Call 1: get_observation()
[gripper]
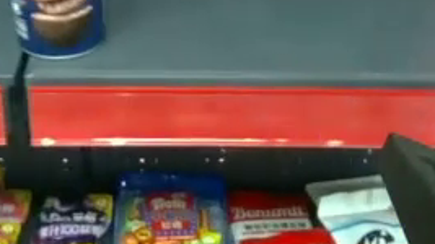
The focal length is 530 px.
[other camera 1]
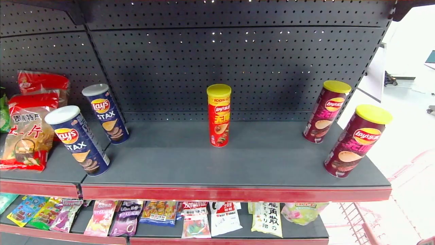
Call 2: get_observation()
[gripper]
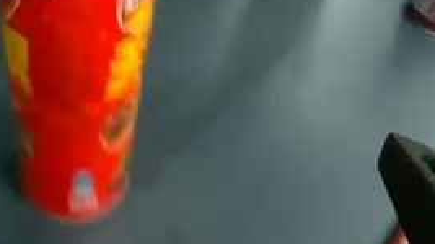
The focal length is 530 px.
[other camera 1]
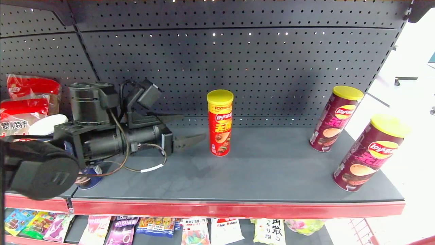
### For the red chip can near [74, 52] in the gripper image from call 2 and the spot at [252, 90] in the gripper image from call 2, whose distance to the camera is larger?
the spot at [252, 90] in the gripper image from call 2

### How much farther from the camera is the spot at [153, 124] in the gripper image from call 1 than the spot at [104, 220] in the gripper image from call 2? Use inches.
1.9 inches

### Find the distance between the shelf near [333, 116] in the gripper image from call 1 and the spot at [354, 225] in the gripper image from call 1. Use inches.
16.3 inches

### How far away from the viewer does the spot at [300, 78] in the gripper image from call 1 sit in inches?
14.6 inches

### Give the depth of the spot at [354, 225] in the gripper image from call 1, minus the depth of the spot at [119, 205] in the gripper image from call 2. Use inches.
16.9 inches

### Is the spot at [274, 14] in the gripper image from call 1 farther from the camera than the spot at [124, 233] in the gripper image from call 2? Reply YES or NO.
YES

